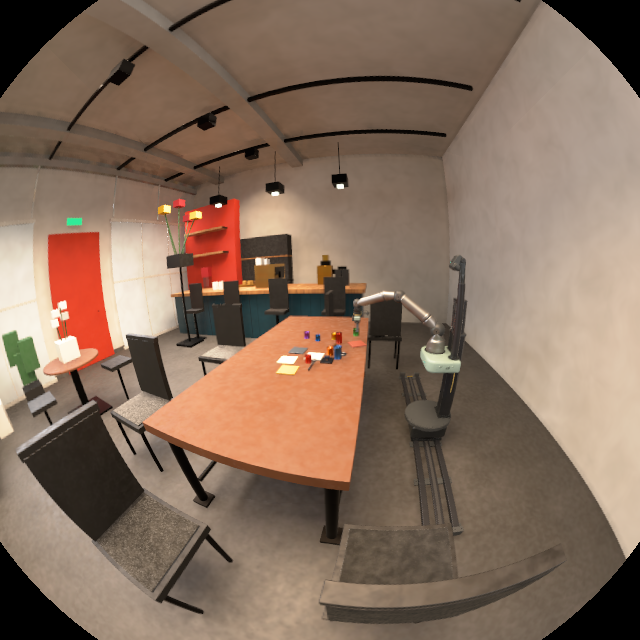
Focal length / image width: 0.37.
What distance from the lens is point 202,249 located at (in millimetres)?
5422

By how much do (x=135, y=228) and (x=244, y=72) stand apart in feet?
13.681

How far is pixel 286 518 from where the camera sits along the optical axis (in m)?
1.088

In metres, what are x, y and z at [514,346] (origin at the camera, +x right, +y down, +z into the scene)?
(2.484, 0.338, 2.262)

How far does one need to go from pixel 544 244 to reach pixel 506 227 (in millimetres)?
886

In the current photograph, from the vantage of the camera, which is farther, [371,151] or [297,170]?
[297,170]

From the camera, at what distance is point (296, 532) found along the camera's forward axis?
0.986m

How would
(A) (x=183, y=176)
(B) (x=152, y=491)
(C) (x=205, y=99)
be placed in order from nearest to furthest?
(B) (x=152, y=491), (C) (x=205, y=99), (A) (x=183, y=176)

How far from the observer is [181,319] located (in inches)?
199.44

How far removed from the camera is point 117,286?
372.6 cm

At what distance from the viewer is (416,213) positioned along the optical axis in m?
4.827

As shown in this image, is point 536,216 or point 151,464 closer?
point 151,464

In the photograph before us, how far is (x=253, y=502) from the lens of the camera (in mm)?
1195

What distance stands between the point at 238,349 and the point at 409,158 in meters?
5.623

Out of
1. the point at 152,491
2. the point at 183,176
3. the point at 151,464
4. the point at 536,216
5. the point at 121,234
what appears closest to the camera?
the point at 152,491

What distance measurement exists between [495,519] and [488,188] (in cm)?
402.9

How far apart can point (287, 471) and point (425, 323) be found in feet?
4.381

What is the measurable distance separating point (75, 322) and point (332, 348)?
188.74 inches

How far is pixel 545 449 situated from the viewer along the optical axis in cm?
115.3

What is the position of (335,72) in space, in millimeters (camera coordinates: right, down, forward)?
(210, -3356, 1897)

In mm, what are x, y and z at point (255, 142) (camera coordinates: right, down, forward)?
(-1380, -3798, 3886)

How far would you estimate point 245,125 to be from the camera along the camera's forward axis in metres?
3.150

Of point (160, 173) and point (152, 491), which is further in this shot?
point (160, 173)
